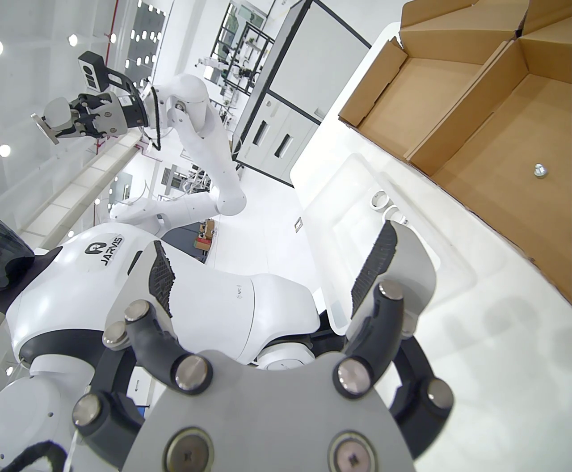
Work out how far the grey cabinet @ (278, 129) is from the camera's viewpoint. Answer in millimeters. 1017
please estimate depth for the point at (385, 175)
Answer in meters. 0.465
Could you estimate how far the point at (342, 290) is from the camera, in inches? 16.3
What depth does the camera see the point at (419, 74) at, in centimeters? 45.4
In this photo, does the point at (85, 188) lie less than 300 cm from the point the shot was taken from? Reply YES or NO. NO.
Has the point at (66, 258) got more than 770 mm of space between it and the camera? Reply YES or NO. NO.
